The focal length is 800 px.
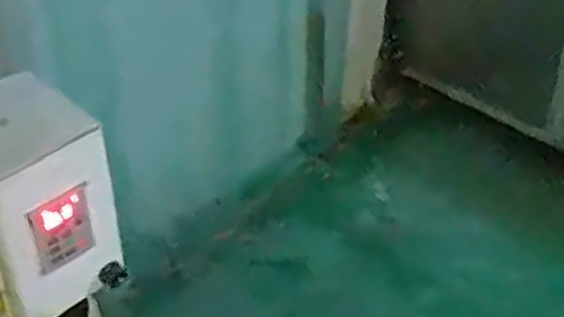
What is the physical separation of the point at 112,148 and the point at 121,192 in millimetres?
118

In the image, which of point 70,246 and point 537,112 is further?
point 537,112

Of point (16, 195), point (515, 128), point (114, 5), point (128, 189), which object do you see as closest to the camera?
point (16, 195)

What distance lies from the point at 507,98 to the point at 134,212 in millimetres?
990

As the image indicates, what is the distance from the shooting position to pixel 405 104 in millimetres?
2232

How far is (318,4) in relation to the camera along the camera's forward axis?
1.942m

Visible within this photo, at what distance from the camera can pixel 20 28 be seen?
1389 millimetres

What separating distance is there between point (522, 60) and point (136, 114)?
0.986 metres

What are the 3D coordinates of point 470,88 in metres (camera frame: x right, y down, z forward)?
(0.506, -0.187, 2.141)

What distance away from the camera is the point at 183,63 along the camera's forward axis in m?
1.687

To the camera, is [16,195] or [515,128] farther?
[515,128]

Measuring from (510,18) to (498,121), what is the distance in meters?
0.259

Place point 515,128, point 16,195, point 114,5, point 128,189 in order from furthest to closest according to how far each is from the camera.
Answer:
point 515,128 → point 128,189 → point 114,5 → point 16,195

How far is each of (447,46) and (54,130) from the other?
4.987 feet

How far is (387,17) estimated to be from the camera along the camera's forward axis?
7.234ft

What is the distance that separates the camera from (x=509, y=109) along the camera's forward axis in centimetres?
205.5

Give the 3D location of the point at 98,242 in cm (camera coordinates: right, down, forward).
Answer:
(-18.8, 8.6, 82.8)

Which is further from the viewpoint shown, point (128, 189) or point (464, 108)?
point (464, 108)

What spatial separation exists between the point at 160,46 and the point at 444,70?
0.860 meters

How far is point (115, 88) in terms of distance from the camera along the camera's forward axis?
1.595 meters

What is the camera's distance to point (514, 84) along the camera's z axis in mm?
2052

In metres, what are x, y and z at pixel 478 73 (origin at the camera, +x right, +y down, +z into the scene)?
(0.517, -0.224, 2.095)

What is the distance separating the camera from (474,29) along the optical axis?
2.046 meters
